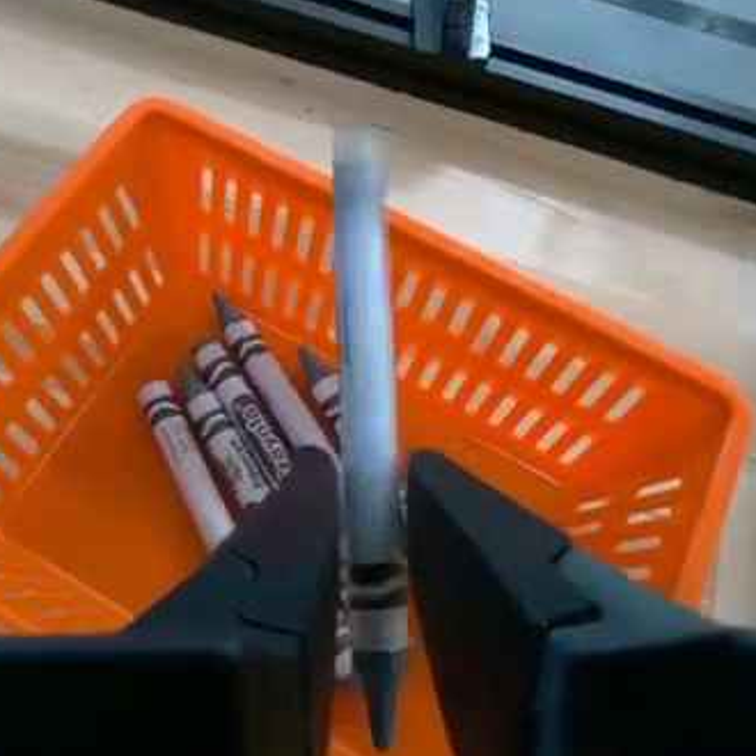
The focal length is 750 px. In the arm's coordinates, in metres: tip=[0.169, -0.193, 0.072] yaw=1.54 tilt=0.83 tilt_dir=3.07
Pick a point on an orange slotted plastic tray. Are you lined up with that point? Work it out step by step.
Orange slotted plastic tray: pixel (26, 376)
Where the gripper would land if lowered straight down: (385, 479)
Error right in the picture ≈ -0.075 m
Error up in the picture ≈ 0.041 m
Picture right, in the arm's axes = (cos(yaw), sin(yaw)) = (cos(1.54), sin(1.54)) = (0.031, 1.000)
Picture up, in the arm's axes = (-sin(yaw), cos(yaw)) = (-1.000, 0.031)
Move = error right · picture right + error up · picture up = -0.075 · (0.031, 1.000) + 0.041 · (-1.000, 0.031) = (-0.043, -0.074) m
Target = tip + move = (0.169, -0.193) + (-0.043, -0.074) = (0.126, -0.267) m
Distance to move = √((-0.043)² + (-0.074)²) = 0.086 m
Lined up (within 0.02 m)? 0.086 ≥ 0.02, so no
